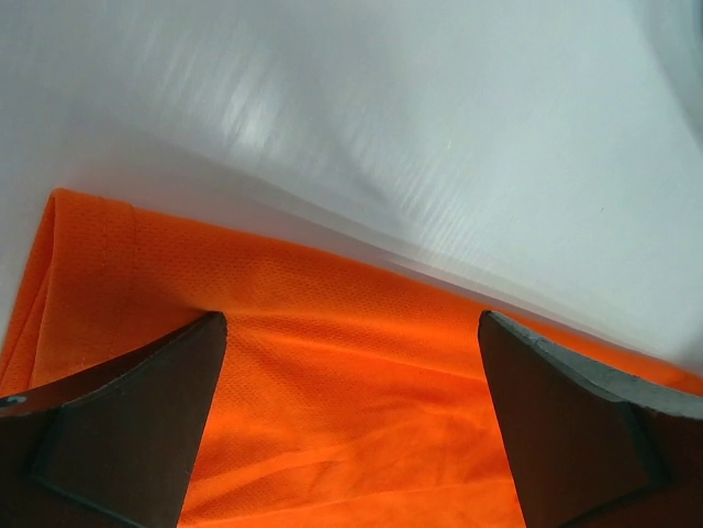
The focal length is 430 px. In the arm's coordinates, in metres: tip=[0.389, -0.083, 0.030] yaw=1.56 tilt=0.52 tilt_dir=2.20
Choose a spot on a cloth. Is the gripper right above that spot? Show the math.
Cloth: at (353, 418)
Going straight down, the gripper lands at: (339, 305)
Error right in the picture ≈ 0.007 m
Error up in the picture ≈ -0.069 m
Picture right, in the arm's axes = (cos(yaw), sin(yaw)) = (cos(1.56), sin(1.56)) = (0.011, 1.000)
Picture up, in the arm's axes = (-sin(yaw), cos(yaw)) = (-1.000, 0.011)
Move = error right × picture right + error up × picture up = 0.007 × (0.011, 1.000) + (-0.069) × (-1.000, 0.011) = (0.069, 0.006) m
Goal = tip + move = (0.389, -0.083) + (0.069, 0.006) = (0.458, -0.077) m
Length of the move = √(0.069² + 0.006²) = 0.069 m
Lined up (within 0.02 m)? 0.069 ≥ 0.02, so no
